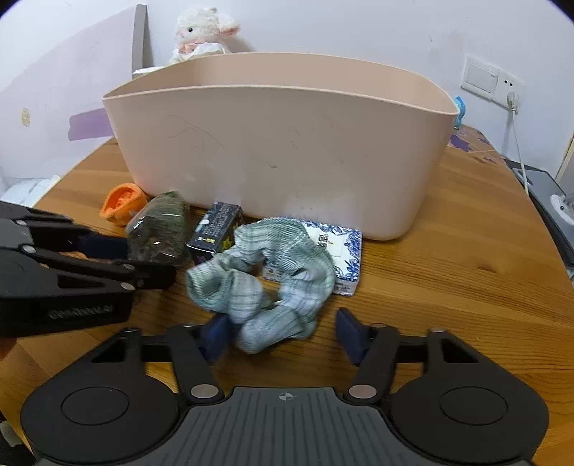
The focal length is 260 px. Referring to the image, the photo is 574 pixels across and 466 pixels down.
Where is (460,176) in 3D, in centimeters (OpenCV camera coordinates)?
(23.7, -10.3, 29.6)

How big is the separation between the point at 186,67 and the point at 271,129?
0.237 m

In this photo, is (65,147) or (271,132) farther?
(65,147)

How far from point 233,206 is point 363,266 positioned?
0.109 metres

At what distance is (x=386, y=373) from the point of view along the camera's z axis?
0.213 feet

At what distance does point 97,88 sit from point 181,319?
78.3 cm

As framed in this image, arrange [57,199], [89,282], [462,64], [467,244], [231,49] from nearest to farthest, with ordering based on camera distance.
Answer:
[89,282]
[467,244]
[57,199]
[462,64]
[231,49]

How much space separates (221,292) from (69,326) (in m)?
0.074

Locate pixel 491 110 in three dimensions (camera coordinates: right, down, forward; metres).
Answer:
(0.482, -0.331, 0.418)

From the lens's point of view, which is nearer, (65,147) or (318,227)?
(318,227)

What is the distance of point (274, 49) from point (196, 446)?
65.9cm

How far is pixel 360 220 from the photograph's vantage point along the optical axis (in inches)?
7.32

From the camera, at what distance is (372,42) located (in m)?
0.413

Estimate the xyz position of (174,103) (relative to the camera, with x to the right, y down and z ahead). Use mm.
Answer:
(-71, -96, 143)

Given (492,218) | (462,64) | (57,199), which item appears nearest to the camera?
(492,218)

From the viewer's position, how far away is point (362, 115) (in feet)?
0.408

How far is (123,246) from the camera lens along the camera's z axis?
0.547 feet

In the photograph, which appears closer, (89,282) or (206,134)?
(89,282)

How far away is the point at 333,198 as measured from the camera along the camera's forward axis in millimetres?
176

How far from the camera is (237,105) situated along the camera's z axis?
13.6cm

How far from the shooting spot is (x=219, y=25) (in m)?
0.385

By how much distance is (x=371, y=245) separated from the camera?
0.685 feet

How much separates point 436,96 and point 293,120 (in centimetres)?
15.1
